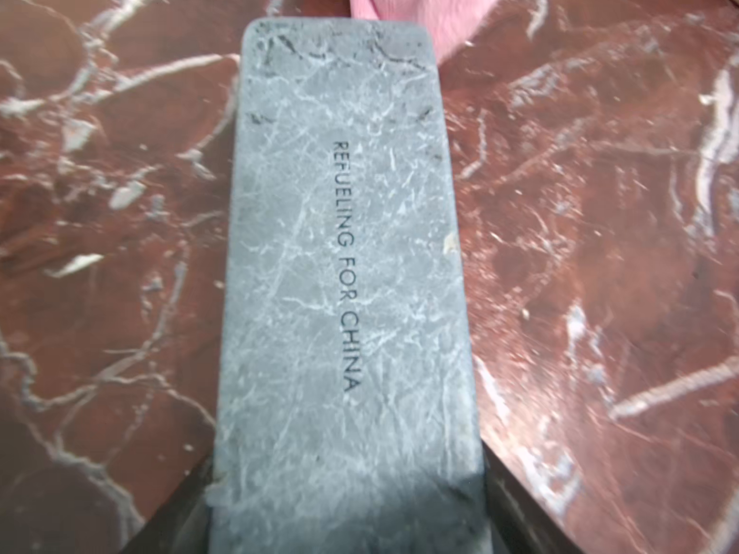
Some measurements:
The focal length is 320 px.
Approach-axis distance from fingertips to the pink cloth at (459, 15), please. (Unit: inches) Depth-wise, along the approach, the pink cloth at (459, 15) lies in front of the fingers by 4.0 inches.
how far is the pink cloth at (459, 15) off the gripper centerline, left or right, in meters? The lateral move that lines the hand up with the pink cloth at (459, 15) is 0.046 meters to the right.
